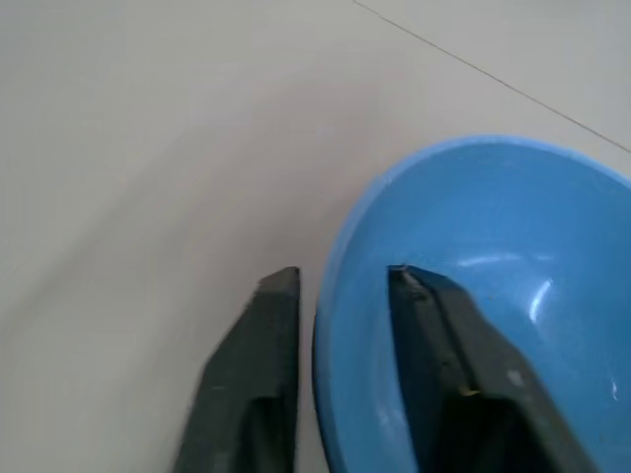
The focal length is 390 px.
Q: From the camera, how far is the blue bowl near (493, 297) (cm)? Roughly is fine.
A: That's 14 centimetres.
Q: What's the range from the camera to the spot at pixel (272, 169) (cm)? Roughly is fine.
A: Approximately 16 centimetres.
Q: Tell me if the spot at pixel (35, 304) is beyond 29 centimetres from the camera. Write 1 for yes and 0 for no.
A: 0
